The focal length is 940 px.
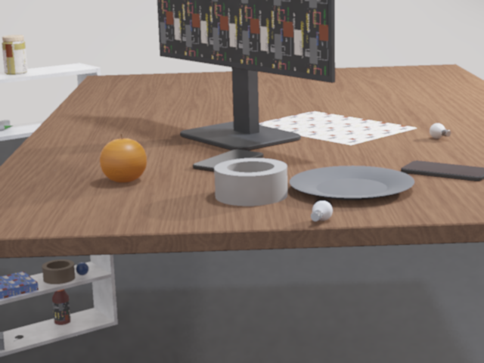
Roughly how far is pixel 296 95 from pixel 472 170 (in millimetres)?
879

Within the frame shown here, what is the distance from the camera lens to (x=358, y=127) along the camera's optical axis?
2.005 m

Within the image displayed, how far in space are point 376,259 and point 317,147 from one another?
6.421 ft

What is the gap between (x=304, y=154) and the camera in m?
1.778

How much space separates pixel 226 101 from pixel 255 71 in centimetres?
46.3

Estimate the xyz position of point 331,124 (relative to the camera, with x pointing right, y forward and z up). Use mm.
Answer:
(194, 2044, 124)

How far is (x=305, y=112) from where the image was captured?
219.0 centimetres

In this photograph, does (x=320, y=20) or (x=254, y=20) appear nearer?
(x=320, y=20)

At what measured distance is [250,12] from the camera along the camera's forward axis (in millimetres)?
1832

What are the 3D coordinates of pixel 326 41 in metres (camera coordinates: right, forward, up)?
(0.150, 1.675, 0.247)

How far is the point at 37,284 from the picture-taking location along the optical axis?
2.982m

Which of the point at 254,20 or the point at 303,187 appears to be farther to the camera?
the point at 254,20

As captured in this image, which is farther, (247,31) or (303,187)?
(247,31)

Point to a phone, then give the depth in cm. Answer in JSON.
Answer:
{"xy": [444, 170], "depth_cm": 160.0}

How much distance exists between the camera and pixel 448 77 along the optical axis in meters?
2.628

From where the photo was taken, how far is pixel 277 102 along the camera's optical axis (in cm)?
232.6

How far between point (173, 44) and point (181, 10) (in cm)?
8.3

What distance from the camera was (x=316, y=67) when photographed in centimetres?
170.8
